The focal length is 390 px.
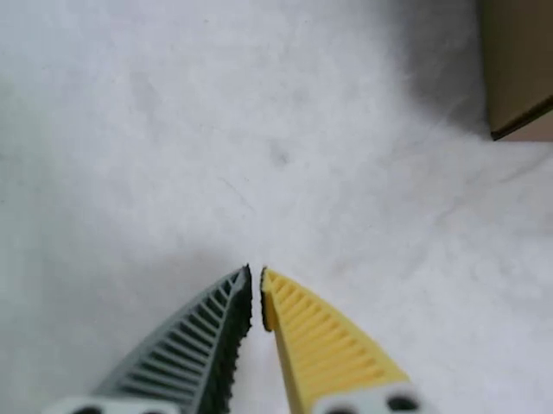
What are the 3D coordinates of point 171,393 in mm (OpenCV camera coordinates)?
(-22, 38, 80)

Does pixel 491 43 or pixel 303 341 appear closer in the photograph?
pixel 303 341

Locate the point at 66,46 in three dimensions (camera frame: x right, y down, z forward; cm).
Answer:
(-9.1, -7.0, 16.8)

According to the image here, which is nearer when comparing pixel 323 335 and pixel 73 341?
pixel 323 335

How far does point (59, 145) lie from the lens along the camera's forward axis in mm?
161

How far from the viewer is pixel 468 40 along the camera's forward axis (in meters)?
0.16

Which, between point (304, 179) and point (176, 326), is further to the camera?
point (304, 179)

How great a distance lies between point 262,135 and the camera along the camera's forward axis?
0.16 m

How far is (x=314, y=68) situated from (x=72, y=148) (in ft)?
0.34

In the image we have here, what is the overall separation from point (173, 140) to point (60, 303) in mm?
77

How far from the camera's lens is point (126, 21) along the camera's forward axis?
169 millimetres

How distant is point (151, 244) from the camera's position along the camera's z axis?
0.15 m

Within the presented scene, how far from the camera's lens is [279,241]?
152 mm

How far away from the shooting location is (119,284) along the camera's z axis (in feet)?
0.50

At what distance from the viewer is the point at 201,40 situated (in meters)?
0.17

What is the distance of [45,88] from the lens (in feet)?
0.54

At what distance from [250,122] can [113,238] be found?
0.07 metres

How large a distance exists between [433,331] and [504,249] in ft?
0.14

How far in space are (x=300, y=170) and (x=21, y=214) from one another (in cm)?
11.3

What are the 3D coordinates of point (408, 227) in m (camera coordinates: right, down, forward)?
(0.050, 0.007, 0.151)
